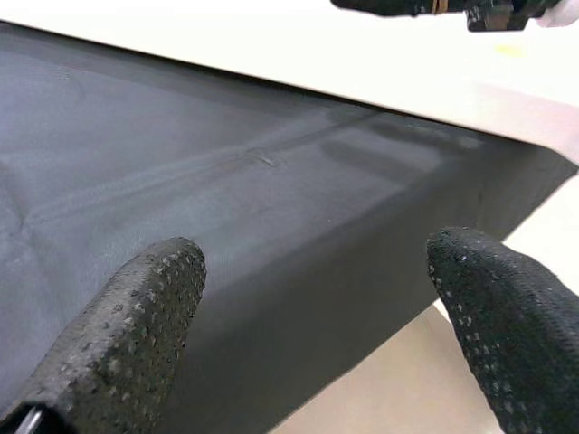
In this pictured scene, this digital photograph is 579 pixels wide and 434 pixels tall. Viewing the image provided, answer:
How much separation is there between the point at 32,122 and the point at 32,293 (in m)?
0.118

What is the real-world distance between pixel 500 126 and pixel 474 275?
0.741 feet

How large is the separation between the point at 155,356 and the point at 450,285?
0.227ft

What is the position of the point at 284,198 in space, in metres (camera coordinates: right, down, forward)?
(-0.004, -0.010, 0.198)

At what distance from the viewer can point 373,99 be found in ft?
0.870

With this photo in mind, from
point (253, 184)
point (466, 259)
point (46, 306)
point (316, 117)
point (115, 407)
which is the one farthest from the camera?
point (316, 117)

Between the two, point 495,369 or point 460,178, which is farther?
point 460,178

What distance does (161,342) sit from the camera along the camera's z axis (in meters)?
0.072

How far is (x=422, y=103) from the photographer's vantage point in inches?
10.26

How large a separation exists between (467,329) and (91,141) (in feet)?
0.672

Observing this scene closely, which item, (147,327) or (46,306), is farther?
(46,306)

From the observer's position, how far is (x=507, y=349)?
69 millimetres

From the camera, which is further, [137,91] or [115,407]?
[137,91]

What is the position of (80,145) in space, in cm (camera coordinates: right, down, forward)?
(-11.5, -3.9, 19.9)

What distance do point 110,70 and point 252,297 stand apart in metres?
0.202

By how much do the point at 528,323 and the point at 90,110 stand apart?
0.794 feet

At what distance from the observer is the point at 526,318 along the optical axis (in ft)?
0.212

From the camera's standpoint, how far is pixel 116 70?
0.837ft

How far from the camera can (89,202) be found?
6.78 inches

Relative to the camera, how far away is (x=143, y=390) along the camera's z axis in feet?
0.212

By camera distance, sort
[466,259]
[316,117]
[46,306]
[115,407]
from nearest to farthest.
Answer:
[115,407]
[466,259]
[46,306]
[316,117]

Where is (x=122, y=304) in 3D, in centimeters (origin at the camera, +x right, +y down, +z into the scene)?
(-3.0, 1.5, 6.4)

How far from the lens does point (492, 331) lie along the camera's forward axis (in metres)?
0.073
